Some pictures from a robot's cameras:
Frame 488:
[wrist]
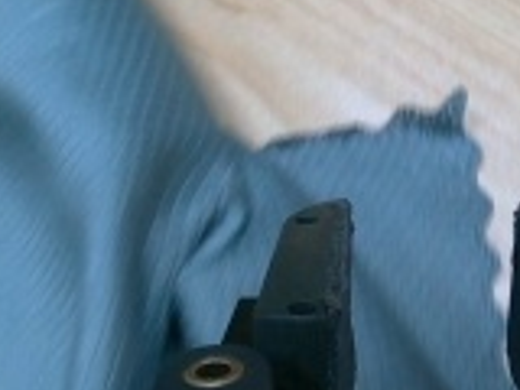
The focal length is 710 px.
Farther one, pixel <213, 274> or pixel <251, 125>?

Pixel <251, 125> is farther.

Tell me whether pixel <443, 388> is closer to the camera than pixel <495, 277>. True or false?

True

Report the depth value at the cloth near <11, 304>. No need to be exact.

I'd say 16 centimetres.

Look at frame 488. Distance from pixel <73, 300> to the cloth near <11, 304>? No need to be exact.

Best guess: 2 centimetres.

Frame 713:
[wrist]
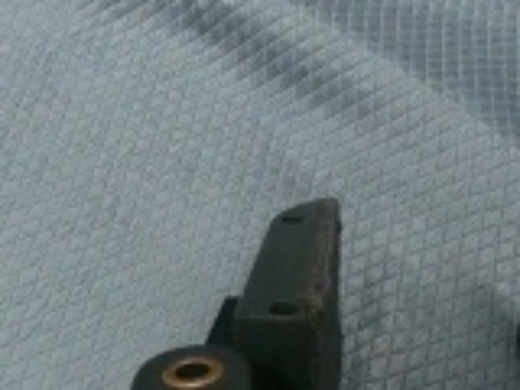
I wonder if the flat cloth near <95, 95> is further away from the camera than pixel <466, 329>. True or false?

True

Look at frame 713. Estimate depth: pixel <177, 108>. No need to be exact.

Roughly 14 centimetres.

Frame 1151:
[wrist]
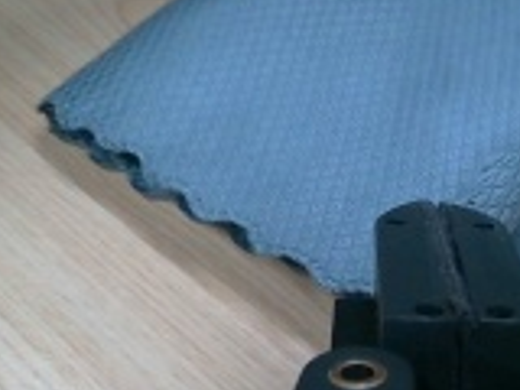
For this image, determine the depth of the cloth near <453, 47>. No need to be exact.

I'd say 13 centimetres.

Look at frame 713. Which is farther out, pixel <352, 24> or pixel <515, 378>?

Pixel <352, 24> is the farther one.

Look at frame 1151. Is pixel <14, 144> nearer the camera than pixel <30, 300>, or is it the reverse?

Pixel <30, 300>, by the look of it.

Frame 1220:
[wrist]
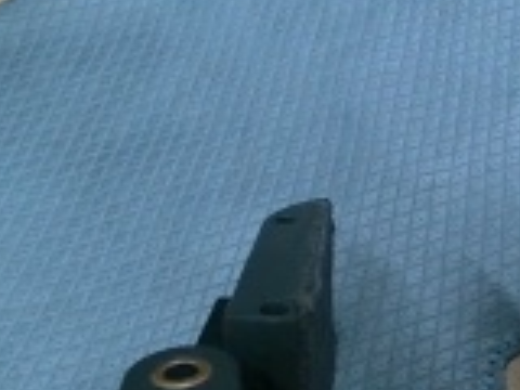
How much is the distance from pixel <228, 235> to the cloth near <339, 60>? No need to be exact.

About 4 centimetres, straight-line.

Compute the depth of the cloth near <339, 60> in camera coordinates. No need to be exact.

Depth: 13 centimetres.

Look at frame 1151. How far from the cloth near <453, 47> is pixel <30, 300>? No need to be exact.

My estimate is 9 centimetres.

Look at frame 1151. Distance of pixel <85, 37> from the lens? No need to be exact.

Estimated at 19 centimetres.

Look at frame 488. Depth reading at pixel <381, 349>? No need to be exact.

Maybe 13 centimetres.

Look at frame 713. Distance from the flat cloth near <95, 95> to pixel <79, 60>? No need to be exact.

That's roughly 1 centimetre.

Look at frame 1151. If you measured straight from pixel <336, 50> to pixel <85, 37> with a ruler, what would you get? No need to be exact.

Approximately 8 centimetres.

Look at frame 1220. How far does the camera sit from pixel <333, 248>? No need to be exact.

Approximately 10 centimetres.

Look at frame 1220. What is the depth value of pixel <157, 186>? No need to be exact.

The depth is 12 centimetres.

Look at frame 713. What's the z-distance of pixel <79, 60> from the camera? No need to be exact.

15 centimetres.

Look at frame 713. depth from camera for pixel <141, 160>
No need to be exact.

Pixel <141, 160> sits about 13 centimetres away.

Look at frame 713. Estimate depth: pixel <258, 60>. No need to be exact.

14 centimetres or so.

